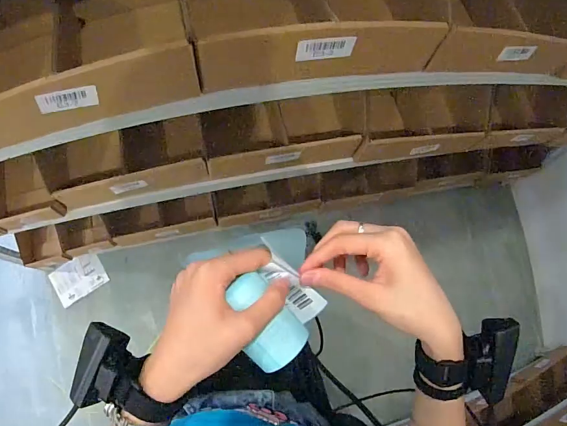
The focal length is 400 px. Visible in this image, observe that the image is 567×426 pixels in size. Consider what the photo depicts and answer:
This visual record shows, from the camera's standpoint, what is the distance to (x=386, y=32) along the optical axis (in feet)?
1.454

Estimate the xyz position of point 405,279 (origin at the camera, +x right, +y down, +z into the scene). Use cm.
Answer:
(9.2, 4.8, 28.4)

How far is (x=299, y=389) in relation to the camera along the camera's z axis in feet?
1.631

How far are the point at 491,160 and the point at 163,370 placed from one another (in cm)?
152.9

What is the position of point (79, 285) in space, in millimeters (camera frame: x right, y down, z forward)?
(-768, 272, 1353)

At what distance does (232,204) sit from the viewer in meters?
1.227

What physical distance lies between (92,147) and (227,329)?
713 millimetres

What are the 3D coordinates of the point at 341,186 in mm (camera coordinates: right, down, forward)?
(192, -88, 1305)

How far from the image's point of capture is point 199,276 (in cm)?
28.1

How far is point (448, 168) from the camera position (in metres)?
1.427

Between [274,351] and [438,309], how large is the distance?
133mm

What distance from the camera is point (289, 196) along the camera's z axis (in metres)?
1.285

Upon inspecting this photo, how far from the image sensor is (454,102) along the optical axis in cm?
87.5

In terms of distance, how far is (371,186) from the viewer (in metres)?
1.373

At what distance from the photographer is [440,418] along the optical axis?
0.304 m
